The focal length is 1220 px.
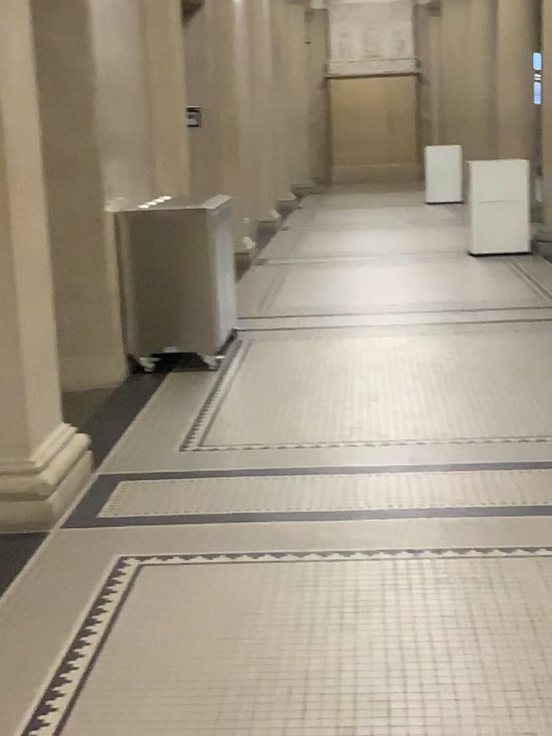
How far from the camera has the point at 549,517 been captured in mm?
4539

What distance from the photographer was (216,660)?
347 centimetres

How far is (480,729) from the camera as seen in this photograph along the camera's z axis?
9.86 feet

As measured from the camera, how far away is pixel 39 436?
16.3ft

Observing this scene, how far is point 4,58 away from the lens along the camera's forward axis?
4476 mm

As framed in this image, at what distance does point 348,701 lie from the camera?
3.19 m

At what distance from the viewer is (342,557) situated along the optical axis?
424 cm

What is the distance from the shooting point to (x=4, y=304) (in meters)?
4.69
